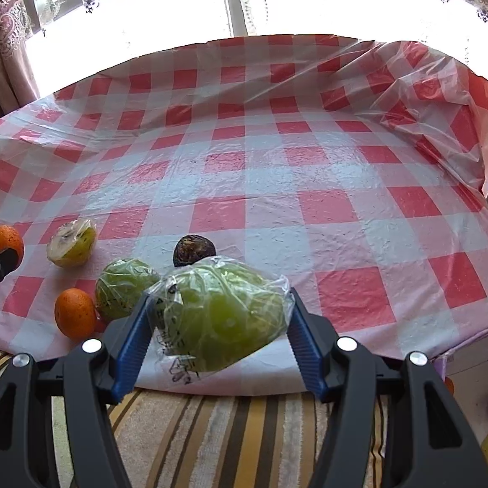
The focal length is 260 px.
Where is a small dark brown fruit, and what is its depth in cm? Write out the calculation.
Pixel: (192, 249)
Opposite edges: (173, 255), (210, 241)
Size in the image = √((210 - 173)² + (255 - 241)²) = 40 px
Real size ≈ 3.4 cm
Depth = focal length × real size / size in the image = 260 × 3.4 / 40 = 22.1 cm
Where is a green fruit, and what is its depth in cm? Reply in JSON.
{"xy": [124, 279], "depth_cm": 18.7}
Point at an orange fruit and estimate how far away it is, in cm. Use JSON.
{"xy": [73, 307], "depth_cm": 17.4}
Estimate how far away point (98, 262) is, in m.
0.250
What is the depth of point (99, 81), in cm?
53.2
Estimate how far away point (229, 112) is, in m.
0.515
